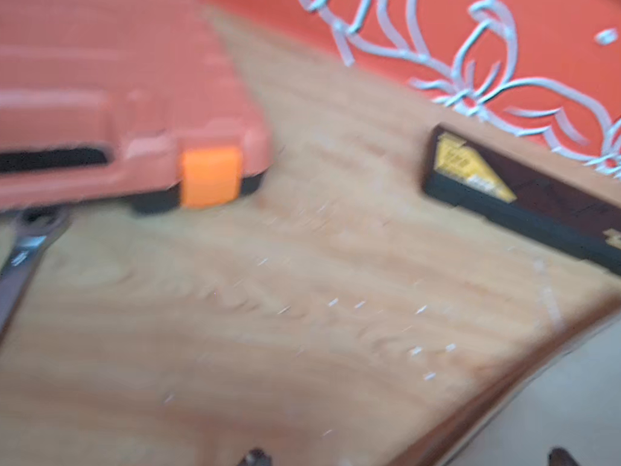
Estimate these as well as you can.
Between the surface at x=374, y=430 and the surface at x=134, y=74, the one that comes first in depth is the surface at x=374, y=430.
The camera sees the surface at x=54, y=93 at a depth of 256 millimetres.
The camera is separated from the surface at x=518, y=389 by 244 millimetres.
